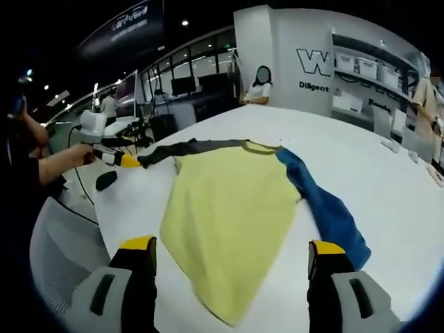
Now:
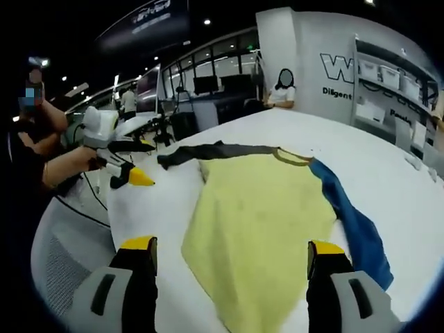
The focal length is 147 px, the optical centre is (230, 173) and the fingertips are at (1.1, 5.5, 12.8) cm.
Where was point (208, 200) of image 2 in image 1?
[183, 192]
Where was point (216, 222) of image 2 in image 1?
[190, 210]
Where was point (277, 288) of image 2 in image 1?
[247, 265]
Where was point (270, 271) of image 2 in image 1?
[239, 249]
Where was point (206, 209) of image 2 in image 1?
[181, 200]
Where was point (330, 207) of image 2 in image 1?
[294, 189]
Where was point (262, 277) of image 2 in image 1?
[233, 255]
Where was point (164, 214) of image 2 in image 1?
[144, 207]
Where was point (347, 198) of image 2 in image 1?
[312, 179]
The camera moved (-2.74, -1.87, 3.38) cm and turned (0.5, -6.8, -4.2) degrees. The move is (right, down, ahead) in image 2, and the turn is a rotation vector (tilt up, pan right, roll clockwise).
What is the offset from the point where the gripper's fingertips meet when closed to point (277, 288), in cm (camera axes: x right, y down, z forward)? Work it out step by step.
Match in image 1: (247, 265)
Lens distortion: too large to triangulate
Estimated depth: about 14.3 cm
Right of the camera: about 6.2 cm
Down from the camera: about 15.2 cm
From the fingertips = (right, down, depth) - fingertips = (6.2, 15.2, 14.3) - (1.1, 5.5, 12.8) = (5.1, 9.7, 1.5) cm
Between the fingers? no
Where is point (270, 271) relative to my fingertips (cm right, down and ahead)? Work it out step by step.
Match in image 1: (239, 249)
Lens distortion: too large to triangulate
Estimated depth: about 16.5 cm
Right of the camera: about 5.5 cm
Down from the camera: about 13.6 cm
From the fingertips = (right, down, depth) - fingertips = (5.5, 13.6, 16.5) - (1.1, 5.5, 12.8) = (4.4, 8.1, 3.7) cm
Between the fingers? no
